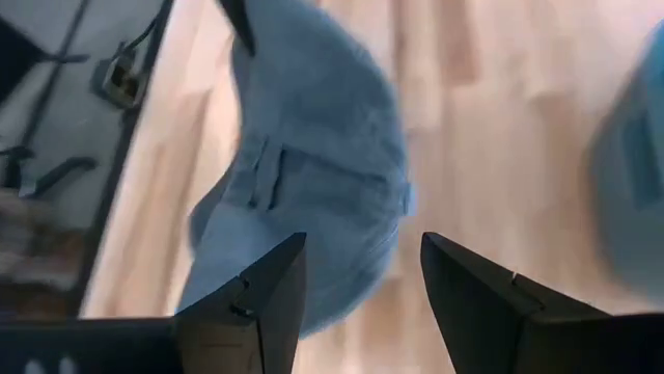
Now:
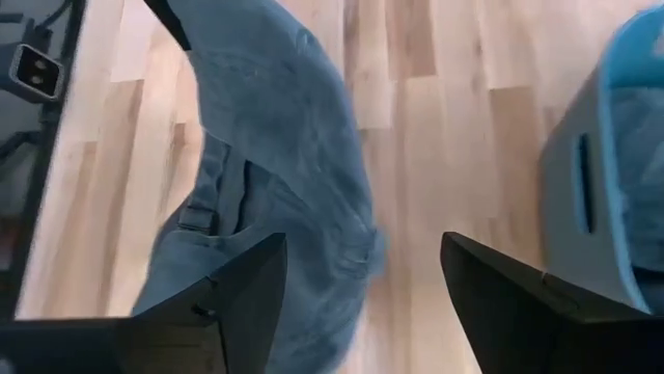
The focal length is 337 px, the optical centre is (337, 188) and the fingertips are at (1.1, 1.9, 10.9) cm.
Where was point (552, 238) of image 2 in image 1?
[607, 225]
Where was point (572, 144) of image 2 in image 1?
[617, 136]
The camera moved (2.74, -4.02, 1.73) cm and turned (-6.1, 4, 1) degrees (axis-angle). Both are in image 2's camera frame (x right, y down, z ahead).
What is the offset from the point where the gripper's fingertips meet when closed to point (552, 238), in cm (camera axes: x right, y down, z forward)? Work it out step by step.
Match in image 1: (607, 225)
Lens distortion: small
With the camera's turn undone = (607, 225) rotated by (6.1, -4, -1) degrees = (569, 184)
Disparity in y = 184 - 238 = -54 px
Pixels from centre = 184 - 188 = -4 px
Depth = (focal length * move down - pixels from centre * move ahead) / disparity = (337 * (-4.02) - (-4) * 1.73) / (-54) = (-1354.74 - (-6.92)) / (-54) = -1347.82 / (-54) = 25.0 cm
Right of the camera = (x - centre x) * depth / focal length = (552 - 337) * 25.0 / 337 = 15.9 cm
Down from the camera = (y - centre y) * depth / focal length = (238 - 188) * 25.0 / 337 = 3.7 cm
Offset = (right, down, depth) - fingertips = (15.9, 3.7, 25.0) - (1.1, 1.9, 10.9) = (14.8, 1.8, 14.1) cm
Is that point where the fingertips would close? no
